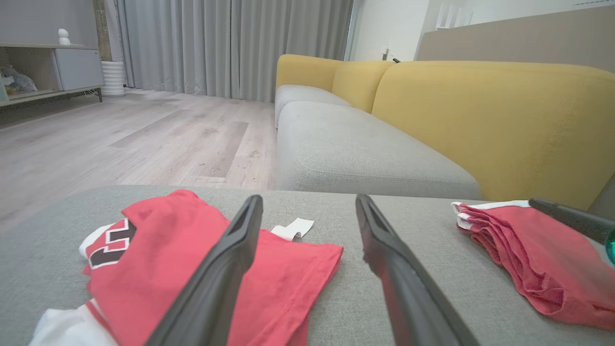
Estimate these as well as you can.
1. Has the yellow-backed sofa at (480, 110) got more than 100 cm of space between it and the camera?
No
2. Has the spot at pixel (547, 48) got more than 200 cm of space between it and the camera?
No
3. Has the spot at pixel (489, 44) got more than 200 cm of space between it and the camera?
No
